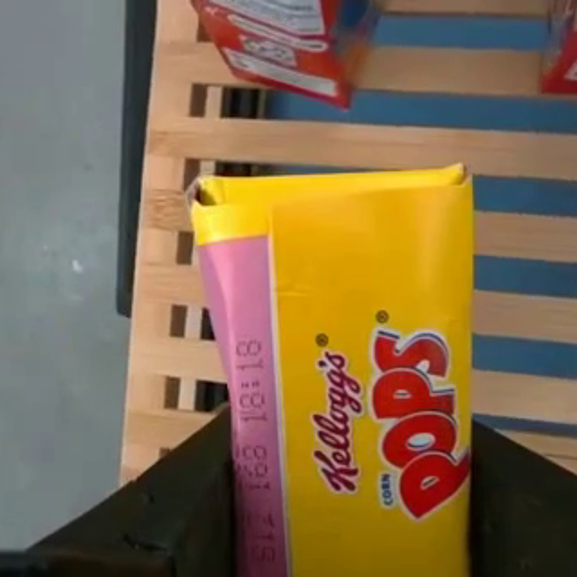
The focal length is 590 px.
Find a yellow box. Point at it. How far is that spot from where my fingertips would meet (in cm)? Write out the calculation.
Where the fingertips would meet: at (344, 432), depth ≈ 11.0 cm
Yellow box: at (348, 379), depth ≈ 7.9 cm
Forward = object depth - fingertip depth = 7.9 - 11.0 = -3.1 cm
Right of the fingertips ≈ -0.2 cm
Down from the fingertips ≈ -1.2 cm
Distance = √(forward² + right² + down²) = √((-3.1)² + (-0.2)² + (-1.2)²) = 3.3 cm
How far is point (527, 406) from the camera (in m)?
0.19
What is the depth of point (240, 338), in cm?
8.0
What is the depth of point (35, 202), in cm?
134.3
